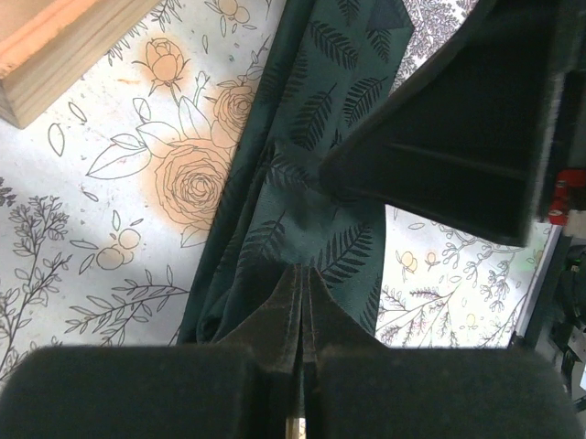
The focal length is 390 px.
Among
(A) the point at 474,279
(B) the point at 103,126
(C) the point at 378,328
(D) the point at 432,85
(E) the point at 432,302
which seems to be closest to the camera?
(D) the point at 432,85

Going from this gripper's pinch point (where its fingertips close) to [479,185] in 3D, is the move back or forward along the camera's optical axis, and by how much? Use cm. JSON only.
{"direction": "back", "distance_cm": 2.5}

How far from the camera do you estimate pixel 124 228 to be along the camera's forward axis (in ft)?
0.53

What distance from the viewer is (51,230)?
0.494 ft

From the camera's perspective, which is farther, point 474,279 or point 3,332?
point 474,279

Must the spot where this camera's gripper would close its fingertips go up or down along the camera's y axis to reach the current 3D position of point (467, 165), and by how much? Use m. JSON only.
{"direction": "up", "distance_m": 0.037}

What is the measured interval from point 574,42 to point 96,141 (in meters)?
0.16

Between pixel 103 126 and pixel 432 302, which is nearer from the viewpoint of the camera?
pixel 103 126

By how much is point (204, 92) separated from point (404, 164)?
9.9 centimetres

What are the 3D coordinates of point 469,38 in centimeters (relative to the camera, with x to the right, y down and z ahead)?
(4.5, -4.6, 9.9)

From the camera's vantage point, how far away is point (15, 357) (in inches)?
5.60

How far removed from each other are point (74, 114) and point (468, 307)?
0.805ft

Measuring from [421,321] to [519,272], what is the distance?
4.17 inches

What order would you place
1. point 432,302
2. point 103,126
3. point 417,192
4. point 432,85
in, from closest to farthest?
1. point 432,85
2. point 417,192
3. point 103,126
4. point 432,302

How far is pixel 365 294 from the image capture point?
16.1 cm

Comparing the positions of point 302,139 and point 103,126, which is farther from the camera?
point 302,139

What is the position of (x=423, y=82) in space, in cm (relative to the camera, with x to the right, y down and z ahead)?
(3.9, -4.1, 11.5)

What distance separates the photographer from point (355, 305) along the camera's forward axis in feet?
0.52

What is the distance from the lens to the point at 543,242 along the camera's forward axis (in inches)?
11.85

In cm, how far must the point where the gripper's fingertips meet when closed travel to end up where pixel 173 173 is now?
7.3

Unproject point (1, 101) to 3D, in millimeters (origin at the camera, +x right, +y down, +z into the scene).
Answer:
(-90, -36, 124)

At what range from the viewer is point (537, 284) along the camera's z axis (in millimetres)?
292

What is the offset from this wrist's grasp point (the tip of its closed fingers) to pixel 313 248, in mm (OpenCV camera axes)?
(4, -9, 5)

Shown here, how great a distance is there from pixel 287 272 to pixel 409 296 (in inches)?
4.83

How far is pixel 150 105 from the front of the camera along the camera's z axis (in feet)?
0.56

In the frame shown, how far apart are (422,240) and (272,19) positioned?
151 mm

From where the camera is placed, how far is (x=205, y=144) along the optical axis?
18.0 cm
